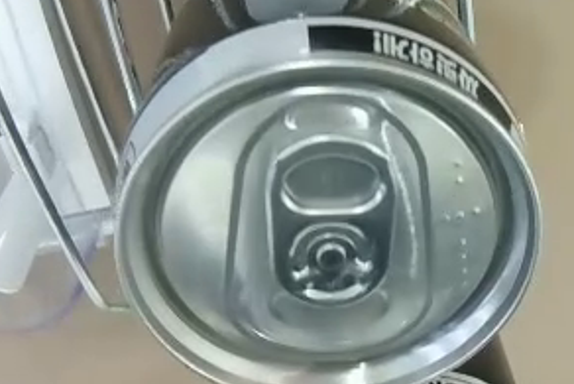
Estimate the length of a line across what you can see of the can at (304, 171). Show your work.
Physical size ≈ 5.5 cm
Edge pixels: (122, 281), (481, 65)
Size in the image = √((481 − 122)² + (281 − 65)²) = 419 px
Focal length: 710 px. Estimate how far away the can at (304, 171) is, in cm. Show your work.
Distance = focal length × physical size ÷ size in the image = 710 × 5.5 ÷ 419 = 9.3 cm
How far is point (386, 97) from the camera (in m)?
0.080
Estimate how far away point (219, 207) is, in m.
0.087
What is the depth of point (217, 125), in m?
0.080
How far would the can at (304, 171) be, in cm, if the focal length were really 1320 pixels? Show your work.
Distance = focal length × physical size ÷ size in the image = 1320 × 5.5 ÷ 419 = 17.3 cm
